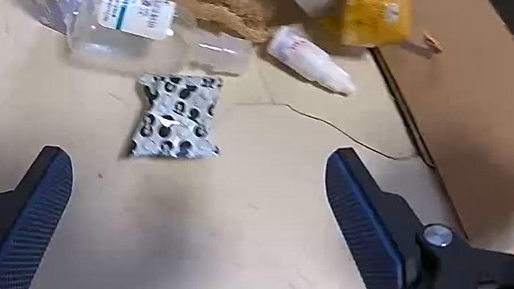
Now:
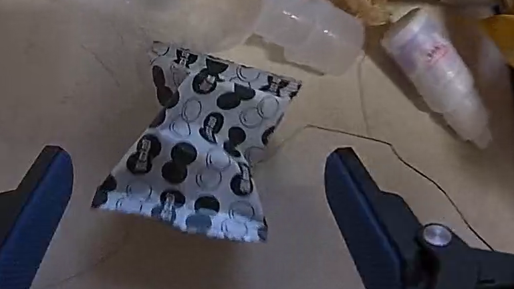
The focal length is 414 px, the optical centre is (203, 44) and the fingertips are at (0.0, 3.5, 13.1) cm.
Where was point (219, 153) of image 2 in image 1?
[185, 119]
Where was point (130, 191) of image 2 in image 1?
[144, 146]
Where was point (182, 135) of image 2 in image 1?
[164, 112]
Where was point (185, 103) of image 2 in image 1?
[163, 97]
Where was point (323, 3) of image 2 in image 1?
[225, 36]
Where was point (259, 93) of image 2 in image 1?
[200, 88]
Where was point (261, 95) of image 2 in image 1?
[202, 88]
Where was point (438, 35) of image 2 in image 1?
[296, 36]
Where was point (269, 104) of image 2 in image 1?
[207, 92]
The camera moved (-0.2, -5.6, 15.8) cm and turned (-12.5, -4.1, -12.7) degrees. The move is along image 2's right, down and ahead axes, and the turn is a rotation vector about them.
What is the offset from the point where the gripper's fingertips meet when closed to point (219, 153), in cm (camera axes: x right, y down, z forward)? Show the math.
Match in image 1: (185, 119)
Lens distortion: small
With the camera's turn undone = (185, 119) rotated by (12.5, 4.1, 12.7) degrees = (209, 26)
Shift in y = 26 - 153 = -127 px
Pixels from centre = 26 - 44 = -18 px
Depth = (focal length * move down - pixels from centre * move ahead) / shift = (414 * (-5.6) - (-18) * 15.8) / (-127) = (-2318.4 - (-284.4)) / (-127) = -2034 / (-127) = 16.0 cm
Right of the camera ≈ 0.6 cm
Down from the camera ≈ 4.4 cm
Offset = (right, down, depth) - fingertips = (0.6, 4.4, 16.0) - (0.0, 3.5, 13.1) = (0.6, 0.9, 2.9) cm
Between the fingers? no
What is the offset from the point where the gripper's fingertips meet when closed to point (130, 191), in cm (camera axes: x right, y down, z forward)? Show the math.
Match in image 1: (144, 146)
Lens distortion: small
With the camera's turn undone = (144, 146) rotated by (12.5, 4.1, 12.7) degrees = (165, 42)
Shift in y = 42 - 191 = -149 px
Pixels from centre = 42 - 44 = -2 px
Depth = (focal length * move down - pixels from centre * move ahead) / shift = (414 * (-5.6) - (-2) * 15.8) / (-149) = (-2318.4 - (-31.6)) / (-149) = -2286.8 / (-149) = 15.3 cm
Right of the camera ≈ -2.9 cm
Down from the camera ≈ 5.8 cm
Offset = (right, down, depth) - fingertips = (-2.9, 5.8, 15.3) - (0.0, 3.5, 13.1) = (-2.9, 2.3, 2.2) cm
Between the fingers? no
